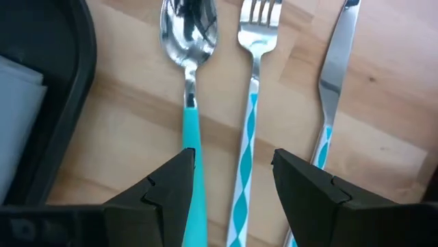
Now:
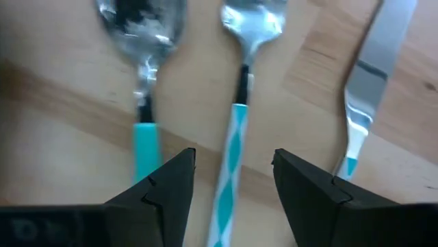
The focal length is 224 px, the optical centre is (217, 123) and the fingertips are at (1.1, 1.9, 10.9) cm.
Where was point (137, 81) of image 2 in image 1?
[184, 80]
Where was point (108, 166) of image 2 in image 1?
[160, 144]
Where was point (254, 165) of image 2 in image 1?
[264, 137]
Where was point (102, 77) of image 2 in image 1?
[158, 79]
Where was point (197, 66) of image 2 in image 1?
[222, 71]
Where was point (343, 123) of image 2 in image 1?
[319, 105]
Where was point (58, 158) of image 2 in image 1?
[121, 139]
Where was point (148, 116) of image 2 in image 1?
[193, 104]
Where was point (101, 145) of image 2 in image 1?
[155, 128]
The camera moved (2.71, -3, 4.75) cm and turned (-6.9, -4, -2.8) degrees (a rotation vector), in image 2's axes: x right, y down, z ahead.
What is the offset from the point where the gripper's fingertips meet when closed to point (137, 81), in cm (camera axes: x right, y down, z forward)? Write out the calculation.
Match in image 1: (184, 80)
Lens distortion: small
Corrected for the turn = (184, 80) rotated by (6.9, 4, 2.8) degrees = (202, 50)
Shift in x = 202 - 137 = 65 px
Pixels from centre = 202 - 217 = -15 px
Depth = (focal length × move right - pixels from centre × move ahead) / shift = (224 × 2.71 - (-15) × 4.75) / 65 = (607.04 - (-71.25)) / 65 = 678.29 / 65 = 10.4 cm
Right of the camera = (x - centre x) × depth / focal length = (137 - 217) × 10.4 / 224 = -3.7 cm
Down from the camera = (y - centre y) × depth / focal length = (81 - 123) × 10.4 / 224 = -1.9 cm
From the fingertips = (right, down, depth) - fingertips = (-3.7, -1.9, 10.4) - (1.1, 1.9, 10.9) = (-4.8, -3.8, -0.5) cm
Between the fingers? no
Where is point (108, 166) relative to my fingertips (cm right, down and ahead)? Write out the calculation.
Match in image 1: (160, 144)
Lens distortion: small
Corrected for the turn = (160, 144) rotated by (6.9, 4, 2.8) degrees = (176, 114)
Shift in x = 176 - 108 = 68 px
Pixels from centre = 176 - 217 = -41 px
Depth = (focal length × move right - pixels from centre × move ahead) / shift = (224 × 2.71 - (-41) × 4.75) / 68 = (607.04 - (-194.75)) / 68 = 801.79 / 68 = 11.8 cm
Right of the camera = (x - centre x) × depth / focal length = (108 - 217) × 11.8 / 224 = -5.7 cm
Down from the camera = (y - centre y) × depth / focal length = (166 - 123) × 11.8 / 224 = 2.3 cm
From the fingertips = (right, down, depth) - fingertips = (-5.7, 2.3, 11.8) - (1.1, 1.9, 10.9) = (-6.8, 0.4, 0.9) cm
Between the fingers? no
